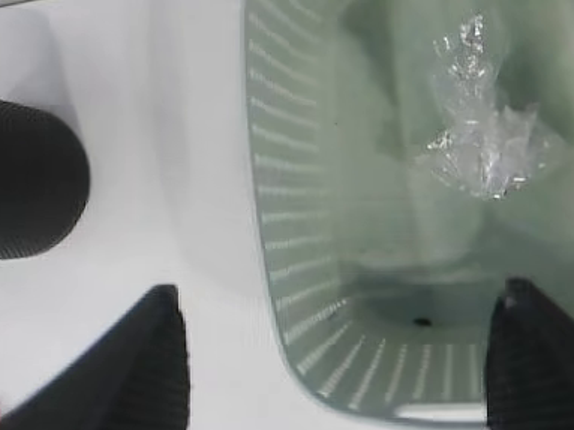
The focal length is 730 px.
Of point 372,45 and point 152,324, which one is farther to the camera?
point 372,45

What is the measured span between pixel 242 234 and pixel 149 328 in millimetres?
267

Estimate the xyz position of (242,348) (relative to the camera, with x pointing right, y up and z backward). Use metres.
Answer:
(-0.021, -0.064, -0.368)

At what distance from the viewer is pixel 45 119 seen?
1.228 feet

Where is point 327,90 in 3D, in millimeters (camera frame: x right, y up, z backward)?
(19, 60, -353)

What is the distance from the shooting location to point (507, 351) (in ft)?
0.354

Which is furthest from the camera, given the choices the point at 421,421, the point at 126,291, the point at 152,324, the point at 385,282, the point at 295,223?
the point at 126,291

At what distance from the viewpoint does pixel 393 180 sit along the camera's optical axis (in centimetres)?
34.9

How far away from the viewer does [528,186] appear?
0.335 m

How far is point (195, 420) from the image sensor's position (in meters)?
0.374

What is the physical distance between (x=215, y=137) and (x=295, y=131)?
0.059 meters

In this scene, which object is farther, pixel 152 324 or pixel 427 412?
pixel 427 412

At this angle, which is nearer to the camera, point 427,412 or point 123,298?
point 427,412

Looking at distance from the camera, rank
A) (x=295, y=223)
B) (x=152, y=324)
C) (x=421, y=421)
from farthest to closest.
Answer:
(x=295, y=223)
(x=421, y=421)
(x=152, y=324)

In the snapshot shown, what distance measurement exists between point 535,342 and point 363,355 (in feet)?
0.734

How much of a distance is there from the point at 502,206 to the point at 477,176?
0.035m

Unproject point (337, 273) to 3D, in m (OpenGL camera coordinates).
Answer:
(0.024, -0.027, -0.348)

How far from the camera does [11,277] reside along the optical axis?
39.9 cm

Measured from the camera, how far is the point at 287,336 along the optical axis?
0.898 ft

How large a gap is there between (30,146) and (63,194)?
0.113ft

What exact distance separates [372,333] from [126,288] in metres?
0.128

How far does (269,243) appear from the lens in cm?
28.0

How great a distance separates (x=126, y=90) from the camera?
384 mm
